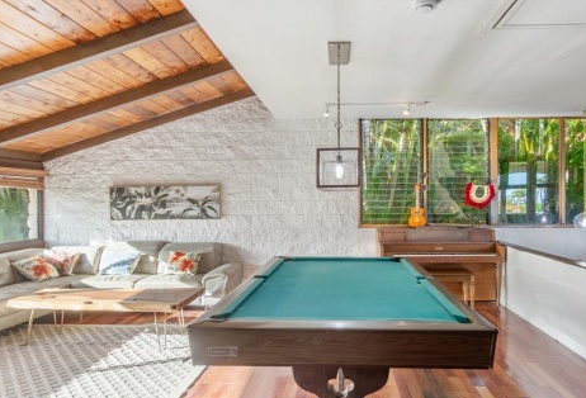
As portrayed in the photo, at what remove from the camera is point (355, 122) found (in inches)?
230

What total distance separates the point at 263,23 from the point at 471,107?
3.34 m

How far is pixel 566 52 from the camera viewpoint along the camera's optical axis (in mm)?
3013

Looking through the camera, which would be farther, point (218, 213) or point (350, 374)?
point (218, 213)

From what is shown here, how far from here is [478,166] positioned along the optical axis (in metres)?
5.68

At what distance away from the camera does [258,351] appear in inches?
76.7

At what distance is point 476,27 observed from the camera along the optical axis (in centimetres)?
261

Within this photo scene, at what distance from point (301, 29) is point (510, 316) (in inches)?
161

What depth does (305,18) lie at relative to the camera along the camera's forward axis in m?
2.60

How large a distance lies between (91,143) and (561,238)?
273 inches

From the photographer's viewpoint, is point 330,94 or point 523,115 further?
point 523,115

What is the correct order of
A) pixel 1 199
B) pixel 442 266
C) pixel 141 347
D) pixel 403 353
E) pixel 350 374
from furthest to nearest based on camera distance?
pixel 1 199
pixel 442 266
pixel 141 347
pixel 350 374
pixel 403 353

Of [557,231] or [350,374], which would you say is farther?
[557,231]

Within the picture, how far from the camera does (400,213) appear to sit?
5816 millimetres

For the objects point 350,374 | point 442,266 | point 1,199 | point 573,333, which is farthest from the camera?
point 1,199

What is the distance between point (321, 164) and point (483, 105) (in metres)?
2.24

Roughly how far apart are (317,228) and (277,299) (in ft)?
11.2

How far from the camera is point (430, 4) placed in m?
2.29

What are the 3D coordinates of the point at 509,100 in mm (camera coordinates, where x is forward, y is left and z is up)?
(4570, -2588, 1164)

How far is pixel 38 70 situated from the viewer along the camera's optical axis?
378 centimetres

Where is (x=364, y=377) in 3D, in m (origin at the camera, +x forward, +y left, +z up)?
(2.41, -0.45, -1.08)

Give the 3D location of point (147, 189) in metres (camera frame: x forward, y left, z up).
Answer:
(6.21, 2.08, 0.14)

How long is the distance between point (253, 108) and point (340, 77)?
7.97 feet
